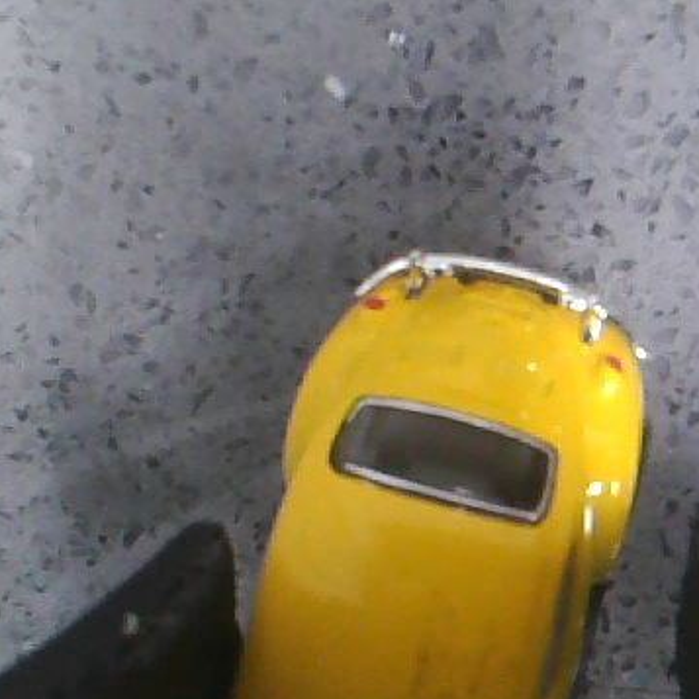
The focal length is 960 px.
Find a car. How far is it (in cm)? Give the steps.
Location: (463, 447)
Edges: (269, 549), (585, 623)
Size in the image = √((585 − 269)² + (623 − 549)²) = 325 px
Real size ≈ 3.9 cm
Depth = focal length × real size / size in the image = 960 × 3.9 / 325 = 11.5 cm
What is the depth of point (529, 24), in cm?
13.6
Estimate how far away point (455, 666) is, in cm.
10.2
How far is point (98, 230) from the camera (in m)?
0.149
